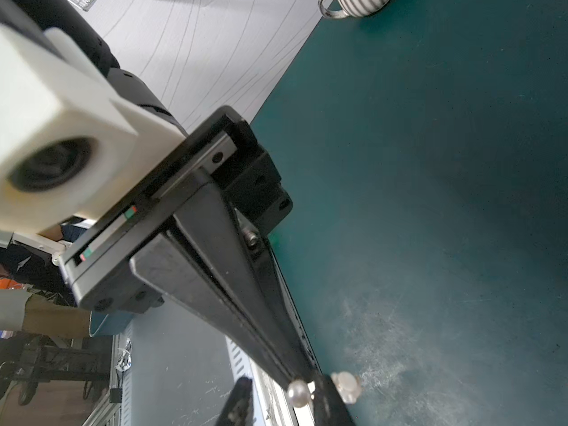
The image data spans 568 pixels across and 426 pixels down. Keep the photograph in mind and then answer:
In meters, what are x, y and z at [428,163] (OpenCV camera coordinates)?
(0.156, -0.049, 0.338)

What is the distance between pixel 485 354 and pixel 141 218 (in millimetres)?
270

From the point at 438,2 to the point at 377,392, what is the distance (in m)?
0.450

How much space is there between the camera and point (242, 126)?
137 millimetres

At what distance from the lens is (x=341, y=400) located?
0.083 m

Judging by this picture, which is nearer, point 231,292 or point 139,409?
point 231,292

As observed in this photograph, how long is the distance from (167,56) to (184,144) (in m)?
0.539

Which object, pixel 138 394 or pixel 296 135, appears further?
pixel 138 394

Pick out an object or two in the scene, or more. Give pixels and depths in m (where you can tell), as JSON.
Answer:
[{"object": "flower", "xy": [346, 385]}, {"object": "pearl", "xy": [298, 392], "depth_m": 0.100}]

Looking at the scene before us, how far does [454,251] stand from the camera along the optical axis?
11.28 inches

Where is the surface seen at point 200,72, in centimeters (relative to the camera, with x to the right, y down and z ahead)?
(-16.9, -26.2, 60.9)

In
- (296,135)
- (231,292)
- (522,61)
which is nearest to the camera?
(231,292)

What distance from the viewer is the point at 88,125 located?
0.208 ft

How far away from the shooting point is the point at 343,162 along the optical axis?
42.7cm

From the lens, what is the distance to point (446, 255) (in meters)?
0.290

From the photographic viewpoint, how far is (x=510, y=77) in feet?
1.024

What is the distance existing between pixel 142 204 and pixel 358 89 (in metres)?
0.409

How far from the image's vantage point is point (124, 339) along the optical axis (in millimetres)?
730
